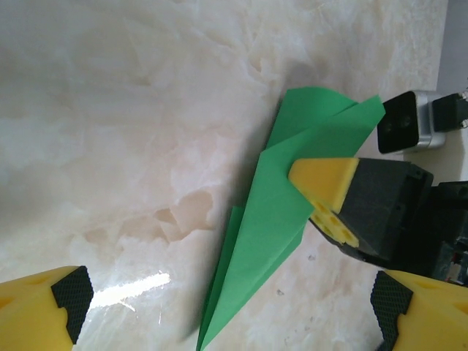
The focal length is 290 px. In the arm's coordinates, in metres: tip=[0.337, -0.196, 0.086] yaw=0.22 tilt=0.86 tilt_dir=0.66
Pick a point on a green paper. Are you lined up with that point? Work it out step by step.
Green paper: pixel (319, 123)
Where the gripper would land if lowered straight down: (127, 233)
Error right in the image ≈ 0.122 m
Error up in the image ≈ 0.059 m
Image right, in the arm's axes = (cos(yaw), sin(yaw)) = (cos(0.22), sin(0.22)) = (0.976, 0.218)
Image up, in the arm's axes = (-sin(yaw), cos(yaw)) = (-0.218, 0.976)
Move = error right × image right + error up × image up = 0.122 × (0.976, 0.218) + 0.059 × (-0.218, 0.976) = (0.106, 0.084) m
Target = tip + move = (0.337, -0.196) + (0.106, 0.084) = (0.443, -0.112) m
Length of the move = √(0.106² + 0.084²) = 0.135 m
Lined up (within 0.02 m)? 0.135 ≥ 0.02, so no
